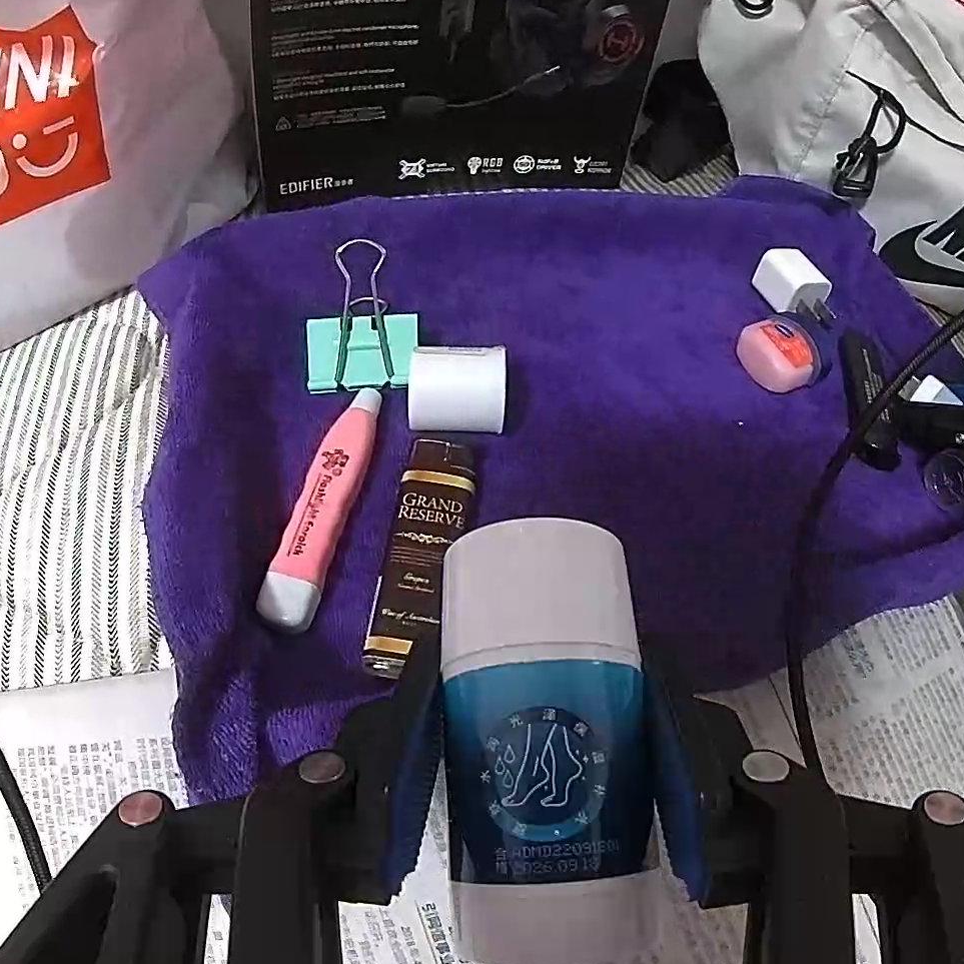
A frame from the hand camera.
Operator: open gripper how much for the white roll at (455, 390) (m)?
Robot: Best guess: 0.032 metres.
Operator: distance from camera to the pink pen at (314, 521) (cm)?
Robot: Approximately 17.3 centimetres.
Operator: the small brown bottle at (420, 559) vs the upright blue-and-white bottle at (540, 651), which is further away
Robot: The small brown bottle lies farther out.
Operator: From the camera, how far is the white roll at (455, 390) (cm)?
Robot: Estimated at 19.3 centimetres.
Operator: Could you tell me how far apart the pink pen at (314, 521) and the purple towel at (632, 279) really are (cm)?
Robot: Roughly 18.8 centimetres in a straight line.
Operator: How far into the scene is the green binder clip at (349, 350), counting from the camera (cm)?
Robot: The depth is 21.1 centimetres.
